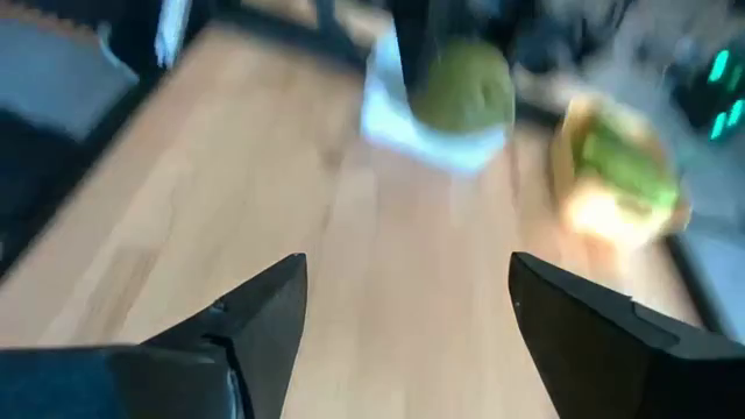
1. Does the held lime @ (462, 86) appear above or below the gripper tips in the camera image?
In the camera image, the held lime @ (462, 86) is above the gripper tips.
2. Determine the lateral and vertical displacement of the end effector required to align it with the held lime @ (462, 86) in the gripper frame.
The sideways and vertical offset from the gripper's axis to the held lime @ (462, 86) is 3.9 cm to the right and 4.7 cm up.
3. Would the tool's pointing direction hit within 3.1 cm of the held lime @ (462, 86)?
No.
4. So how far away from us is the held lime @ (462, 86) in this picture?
The held lime @ (462, 86) sits about 20.5 cm away.
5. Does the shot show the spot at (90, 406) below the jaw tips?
Yes.
